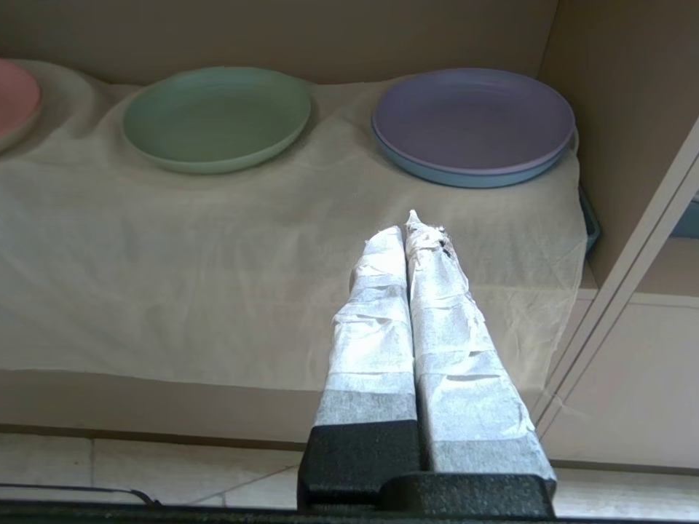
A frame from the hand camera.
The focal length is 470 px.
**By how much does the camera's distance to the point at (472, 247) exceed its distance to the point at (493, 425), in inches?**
13.7 in

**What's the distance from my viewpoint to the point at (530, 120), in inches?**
18.3 in

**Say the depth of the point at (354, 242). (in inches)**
16.4 in

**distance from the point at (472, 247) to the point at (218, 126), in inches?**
11.6 in

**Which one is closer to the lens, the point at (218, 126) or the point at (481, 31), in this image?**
The point at (218, 126)

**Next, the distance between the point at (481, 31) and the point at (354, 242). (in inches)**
14.3 in

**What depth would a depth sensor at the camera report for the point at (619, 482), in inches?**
26.8 in

